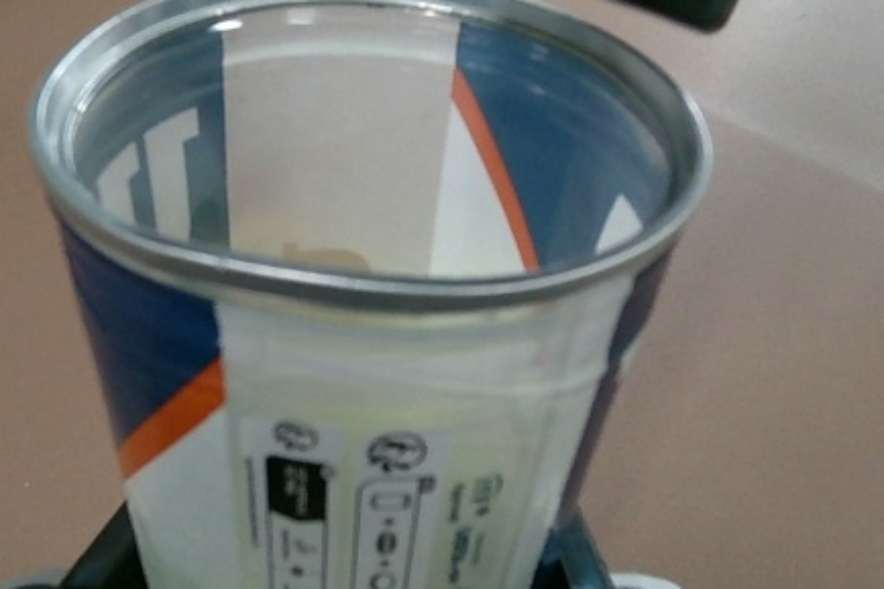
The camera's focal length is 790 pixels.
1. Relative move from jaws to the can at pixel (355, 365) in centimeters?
0.6 to the right; 5.7 up; 7.8 back
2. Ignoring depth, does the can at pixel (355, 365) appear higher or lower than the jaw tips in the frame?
higher
